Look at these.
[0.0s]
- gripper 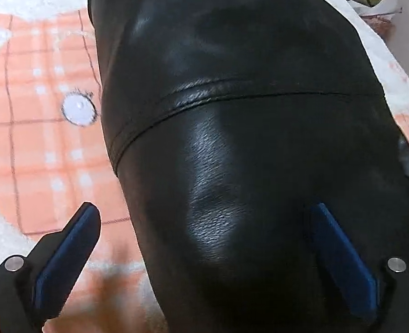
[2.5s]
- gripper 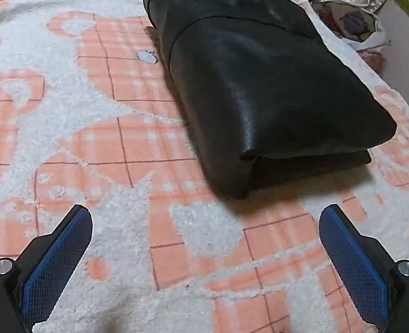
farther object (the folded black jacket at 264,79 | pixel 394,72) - pixel 394,72
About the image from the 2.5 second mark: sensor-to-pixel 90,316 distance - 15.0 cm
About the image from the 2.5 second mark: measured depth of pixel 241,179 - 21.5 cm
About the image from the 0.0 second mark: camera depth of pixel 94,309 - 13.8 cm
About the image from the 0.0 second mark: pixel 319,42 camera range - 13.4 cm
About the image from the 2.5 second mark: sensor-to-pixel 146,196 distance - 21.6 cm
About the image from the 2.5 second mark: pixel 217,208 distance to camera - 22.9 cm
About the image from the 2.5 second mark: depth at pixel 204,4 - 25.5 cm
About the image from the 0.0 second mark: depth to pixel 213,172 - 10.1 cm
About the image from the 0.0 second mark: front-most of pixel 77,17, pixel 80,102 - pixel 80,102
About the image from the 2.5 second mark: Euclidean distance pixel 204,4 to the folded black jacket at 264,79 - 11.9 cm
